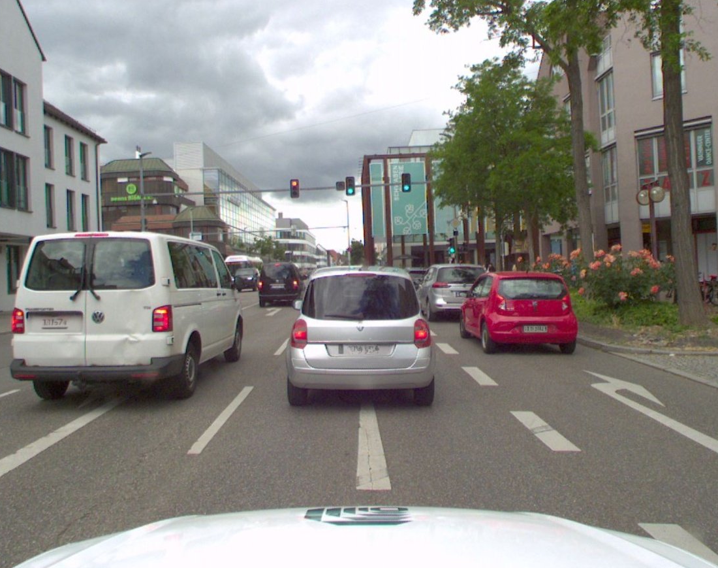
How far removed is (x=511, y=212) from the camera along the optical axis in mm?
26408

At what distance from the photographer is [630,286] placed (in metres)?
14.4

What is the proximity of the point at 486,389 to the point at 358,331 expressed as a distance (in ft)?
6.64

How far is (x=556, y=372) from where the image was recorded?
30.6 feet

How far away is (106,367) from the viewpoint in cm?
664

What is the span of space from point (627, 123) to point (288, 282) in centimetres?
1732

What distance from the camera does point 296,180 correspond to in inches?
1361

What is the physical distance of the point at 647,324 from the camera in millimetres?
14034

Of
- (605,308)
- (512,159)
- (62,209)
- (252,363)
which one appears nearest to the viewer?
(252,363)

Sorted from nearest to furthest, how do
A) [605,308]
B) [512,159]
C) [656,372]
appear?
[656,372] → [605,308] → [512,159]

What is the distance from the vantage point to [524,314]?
11.1 meters

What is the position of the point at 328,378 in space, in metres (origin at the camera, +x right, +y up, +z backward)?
(-0.33, -0.99, -6.77)

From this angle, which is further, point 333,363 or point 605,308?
point 605,308

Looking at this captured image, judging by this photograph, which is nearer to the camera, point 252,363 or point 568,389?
point 568,389

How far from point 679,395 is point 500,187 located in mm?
15321

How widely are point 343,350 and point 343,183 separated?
28439 mm

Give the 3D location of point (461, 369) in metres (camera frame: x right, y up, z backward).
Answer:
(1.49, -1.24, -9.40)

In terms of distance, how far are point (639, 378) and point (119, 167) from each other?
79.1 meters

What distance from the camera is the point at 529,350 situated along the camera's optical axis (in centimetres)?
1156

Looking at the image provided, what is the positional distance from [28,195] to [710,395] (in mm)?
27208

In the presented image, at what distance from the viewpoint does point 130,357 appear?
6649 millimetres

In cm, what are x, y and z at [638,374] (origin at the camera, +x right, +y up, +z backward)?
(392, -125, -904)

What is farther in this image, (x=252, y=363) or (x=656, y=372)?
(x=252, y=363)
